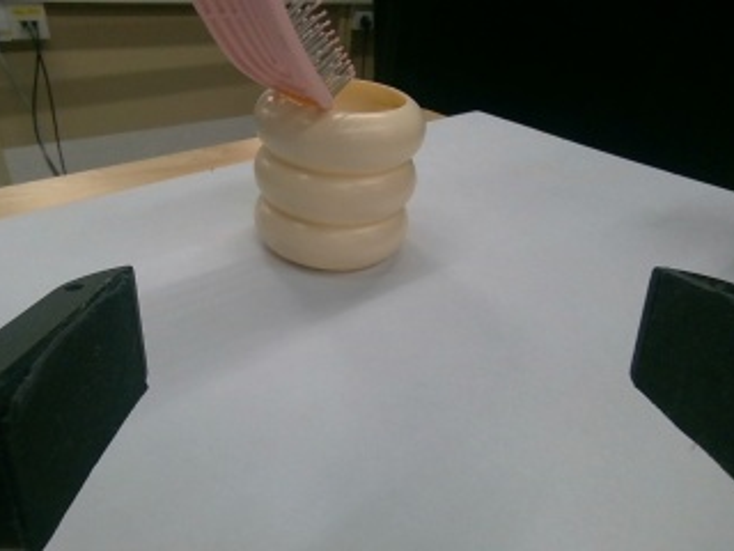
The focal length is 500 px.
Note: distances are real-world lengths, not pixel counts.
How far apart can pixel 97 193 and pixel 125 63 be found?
1188 mm

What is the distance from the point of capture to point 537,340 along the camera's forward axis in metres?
0.287

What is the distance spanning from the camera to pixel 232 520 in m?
0.181

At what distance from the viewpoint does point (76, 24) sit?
124.8cm

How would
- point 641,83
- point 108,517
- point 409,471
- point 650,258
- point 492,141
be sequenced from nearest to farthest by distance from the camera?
1. point 108,517
2. point 409,471
3. point 650,258
4. point 492,141
5. point 641,83

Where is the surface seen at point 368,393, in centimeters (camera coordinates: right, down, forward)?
(0.0, 5.7, 24.0)

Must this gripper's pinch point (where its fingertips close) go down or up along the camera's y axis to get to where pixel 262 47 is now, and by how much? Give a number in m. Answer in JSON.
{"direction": "up", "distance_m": 0.120}

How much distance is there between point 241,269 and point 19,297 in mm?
126

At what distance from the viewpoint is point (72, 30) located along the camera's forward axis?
125.0 cm

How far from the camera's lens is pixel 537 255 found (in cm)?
36.6

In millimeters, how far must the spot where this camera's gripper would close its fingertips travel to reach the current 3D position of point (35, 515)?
73

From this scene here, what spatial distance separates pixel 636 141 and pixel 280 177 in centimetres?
97.3

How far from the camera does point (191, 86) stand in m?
1.531

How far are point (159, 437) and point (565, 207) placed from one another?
0.371m

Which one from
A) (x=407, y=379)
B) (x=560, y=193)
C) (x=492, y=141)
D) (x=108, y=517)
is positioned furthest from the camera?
(x=492, y=141)

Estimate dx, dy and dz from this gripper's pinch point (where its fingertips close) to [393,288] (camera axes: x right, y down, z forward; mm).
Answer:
(14, 0, 202)

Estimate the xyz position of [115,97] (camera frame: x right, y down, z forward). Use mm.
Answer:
(-729, -516, 1395)

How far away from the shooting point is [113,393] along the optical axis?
78mm

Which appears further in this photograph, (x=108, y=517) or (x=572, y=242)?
(x=572, y=242)

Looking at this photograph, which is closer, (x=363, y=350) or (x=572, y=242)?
(x=363, y=350)

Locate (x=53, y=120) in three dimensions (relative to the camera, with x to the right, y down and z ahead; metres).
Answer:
(-0.863, -0.427, 1.313)

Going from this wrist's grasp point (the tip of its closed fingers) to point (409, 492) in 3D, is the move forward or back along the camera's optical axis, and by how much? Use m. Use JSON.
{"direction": "forward", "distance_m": 0.085}

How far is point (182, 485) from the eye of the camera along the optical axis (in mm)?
189

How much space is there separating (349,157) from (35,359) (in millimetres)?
224

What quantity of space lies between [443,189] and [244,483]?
32.2 centimetres

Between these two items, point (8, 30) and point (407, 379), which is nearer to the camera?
point (407, 379)

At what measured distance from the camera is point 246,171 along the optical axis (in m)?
0.440
